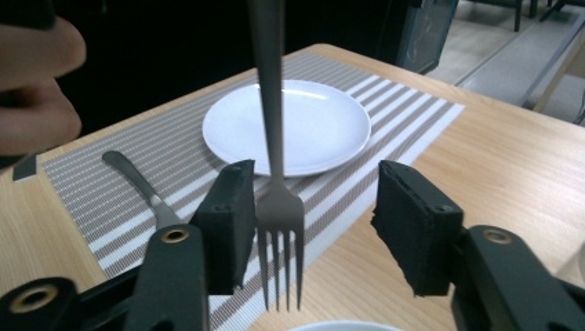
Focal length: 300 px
- is the spot at (221, 58) further away than 48 centimetres from cam
- yep
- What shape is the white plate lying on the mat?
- Round
- what depth is the spot near (279, 207) at
Reply in plain English.
- The spot near (279, 207) lies at roughly 13.4 centimetres from the camera.
- Distance between the spot at (363, 219) and the spot near (279, 207) please
Reply in plain English.
- A string stretched from the spot at (363, 219) to the spot near (279, 207) would measure 15.9 centimetres.
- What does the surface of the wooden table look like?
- It is light-coloured with a fine wood grain.
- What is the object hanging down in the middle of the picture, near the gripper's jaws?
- It is a metal fork with its tines pointing down.
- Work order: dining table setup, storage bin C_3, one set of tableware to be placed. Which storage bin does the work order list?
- The work order lists storage bin C_3.
